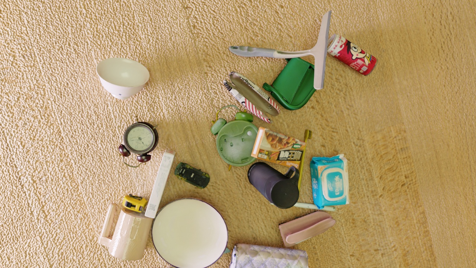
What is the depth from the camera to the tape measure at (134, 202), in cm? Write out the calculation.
Edges: (123, 199), (145, 206)
Real span across the line of sight ≈ 5.8 cm
Span in the image = √((145 - 123)² + (206 - 199)²) = 23 px
Focal length ≈ 340 px
Depth = focal length × real span / span in the image = 340 × 5.8 / 23 = 85.7 cm
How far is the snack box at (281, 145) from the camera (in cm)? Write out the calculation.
Edges: (255, 141), (301, 156)
Real span across the line of sight ≈ 12.5 cm
Span in the image = √((301 - 255)² + (156 - 141)²) = 48 px
Depth = focal length × real span / span in the image = 340 × 12.5 / 48 = 88.5 cm
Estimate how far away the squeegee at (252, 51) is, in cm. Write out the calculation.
Edges: (228, 49), (331, 13)
Real span across the line of sight ≈ 27.0 cm
Span in the image = √((331 - 228)² + (49 - 13)²) = 109 px
Depth = focal length × real span / span in the image = 340 × 27.0 / 109 = 84.2 cm
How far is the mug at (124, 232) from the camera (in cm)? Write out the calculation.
Edges: (131, 210), (117, 258)
Real span across the line of sight ≈ 12.1 cm
Span in the image = √((131 - 117)² + (258 - 210)²) = 50 px
Depth = focal length × real span / span in the image = 340 × 12.1 / 50 = 82.3 cm
